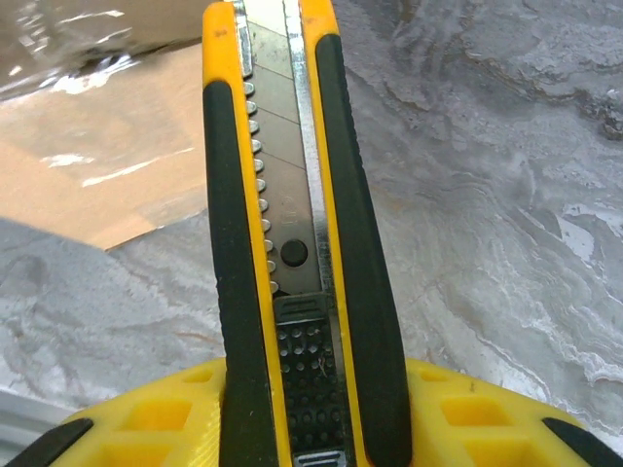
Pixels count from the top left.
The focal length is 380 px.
Prompt: What's the z-distance of point 539,94 from the camera, in mm?
Response: Estimated at 294 mm.

Prompt: Tell me how far into the scene the knife located at 292,224 sits, measured from the camera. (Unit: mm)
Response: Depth: 79 mm.

Prompt: Give the depth of point 516,169 relative to the camera. (Unit: mm)
Response: It's 283 mm away.

Prompt: I want to know how far point 496,266 is from the camera. (Unit: mm)
Response: 271 mm, roughly.

Prompt: Depth comparison between point 348,308 and point 606,372: which is farther?
Response: Point 606,372 is further away.

